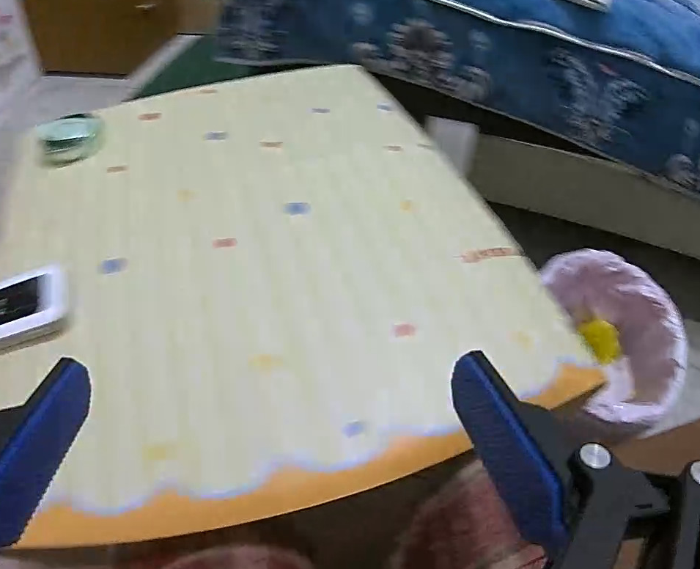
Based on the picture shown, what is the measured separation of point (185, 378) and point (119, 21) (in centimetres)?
139.3

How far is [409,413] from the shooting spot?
280 mm

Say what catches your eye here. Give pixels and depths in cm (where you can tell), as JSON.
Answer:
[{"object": "yellow striped cloth", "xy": [257, 257], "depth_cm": 34.3}, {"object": "green glass dish", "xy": [67, 136]}, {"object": "blue quilt", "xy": [564, 15], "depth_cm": 51.0}, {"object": "pink bag", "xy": [630, 331], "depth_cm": 61.5}]

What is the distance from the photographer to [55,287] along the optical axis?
11.12 inches

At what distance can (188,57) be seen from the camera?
138.0 cm

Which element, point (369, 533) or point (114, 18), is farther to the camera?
point (114, 18)

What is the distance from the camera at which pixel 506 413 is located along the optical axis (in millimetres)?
89

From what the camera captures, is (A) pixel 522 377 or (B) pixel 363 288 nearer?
(A) pixel 522 377

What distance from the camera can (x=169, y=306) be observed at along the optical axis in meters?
0.308

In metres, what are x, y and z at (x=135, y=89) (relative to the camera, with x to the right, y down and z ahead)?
(-0.687, -0.638, 1.255)

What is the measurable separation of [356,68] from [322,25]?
126 millimetres

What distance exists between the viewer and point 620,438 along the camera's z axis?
1.525ft

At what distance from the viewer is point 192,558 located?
242 millimetres

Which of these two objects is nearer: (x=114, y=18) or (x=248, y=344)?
(x=248, y=344)

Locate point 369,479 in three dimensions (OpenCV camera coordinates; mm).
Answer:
(15, 116, 252)

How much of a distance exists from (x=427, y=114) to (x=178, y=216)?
508 mm

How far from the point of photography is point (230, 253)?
343mm

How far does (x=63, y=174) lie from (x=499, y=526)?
488 mm
